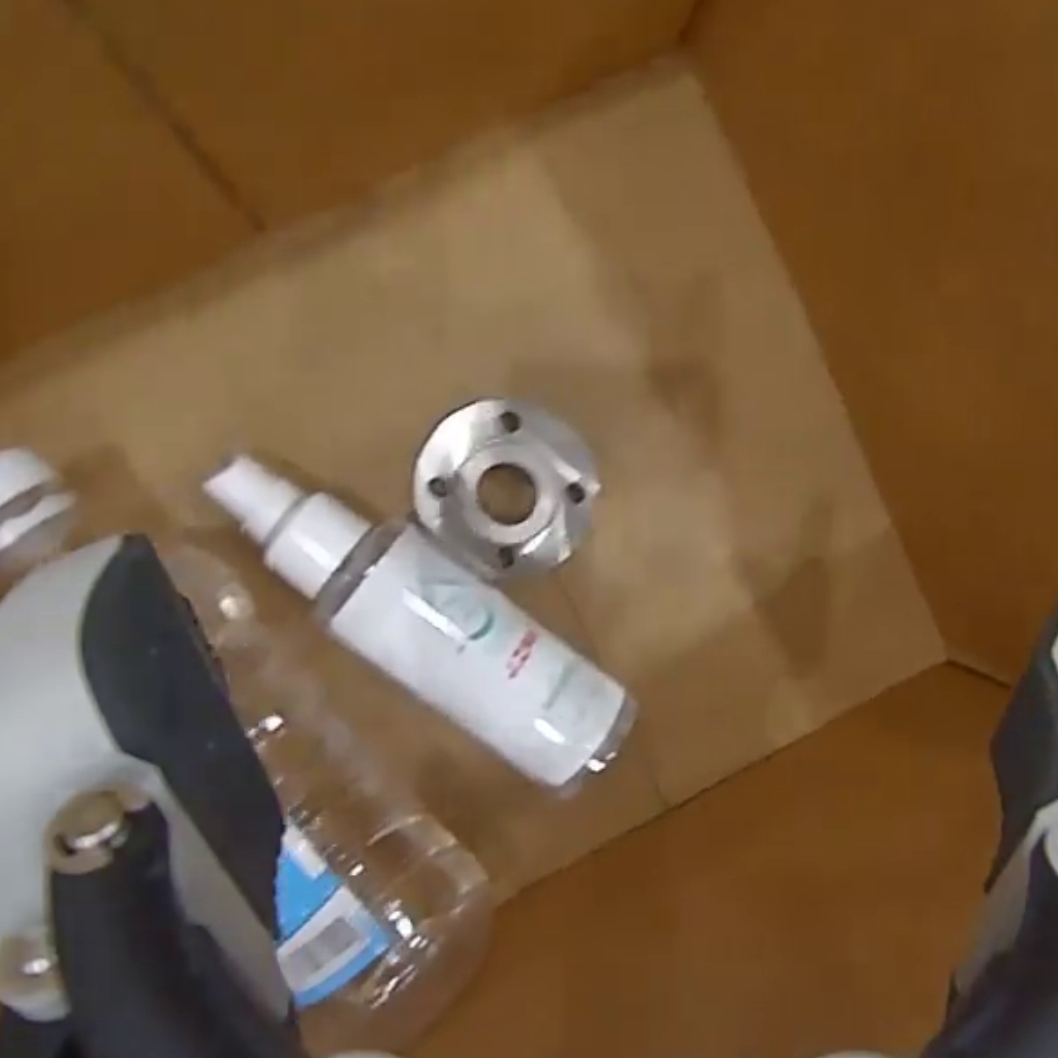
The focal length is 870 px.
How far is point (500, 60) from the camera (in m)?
0.214
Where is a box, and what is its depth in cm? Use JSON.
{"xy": [934, 76], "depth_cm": 17.9}
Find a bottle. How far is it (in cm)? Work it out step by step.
Location: (387, 594)
Opposite edges: (225, 464), (608, 762)
Size in pixels = sqrt((608 - 225)^2 + (762 - 464)^2) = 485 px
Physical size ≈ 13.7 cm
Depth = focal length * physical size / size in pixels = 870 * 13.7 / 485 = 24.6 cm
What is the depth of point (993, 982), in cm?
7.4
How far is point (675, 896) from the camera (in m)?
0.246
